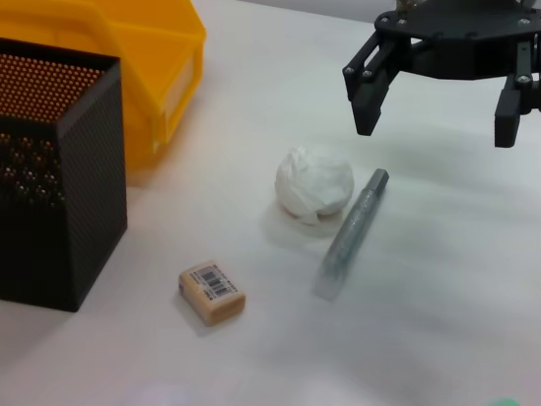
check: width of the eraser < 50mm? (Y/N) -> Y
how far between the eraser at x=207, y=288 and the pen holder at x=62, y=147 -> 105mm
how far away is the pen holder at x=62, y=147 from the camera in this shot -> 252mm
Tell me the actual length of the eraser. -> 34mm
